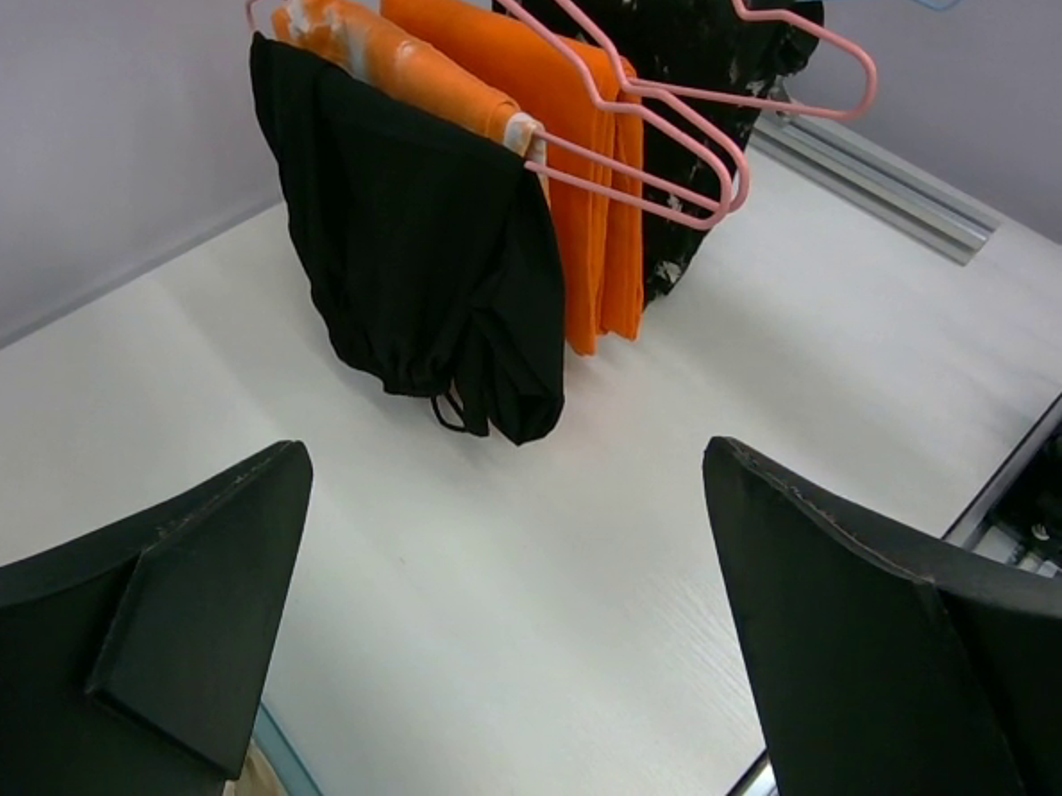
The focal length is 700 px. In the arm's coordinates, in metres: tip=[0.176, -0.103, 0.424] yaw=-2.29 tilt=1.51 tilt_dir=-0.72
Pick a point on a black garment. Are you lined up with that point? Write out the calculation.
Black garment: pixel (421, 224)
Spot straight below the gripper: (520, 750)
Offset right in the picture ≈ -0.054 m
Offset up in the picture ≈ 0.247 m
Picture right, in the arm's axes = (cos(yaw), sin(yaw)) = (cos(-2.29), sin(-2.29)) = (-0.659, -0.752)
Picture up, in the arm's axes = (-sin(yaw), cos(yaw)) = (0.752, -0.659)
Move = offset right × picture right + offset up × picture up = -0.054 × (-0.659, -0.752) + 0.247 × (0.752, -0.659) = (0.221, -0.122) m
Goal = tip + move = (0.176, -0.103) + (0.221, -0.122) = (0.397, -0.225) m
Distance to move = √(0.221² + (-0.122)²) = 0.252 m
Lined up (within 0.02 m)? 0.252 ≥ 0.02, so no
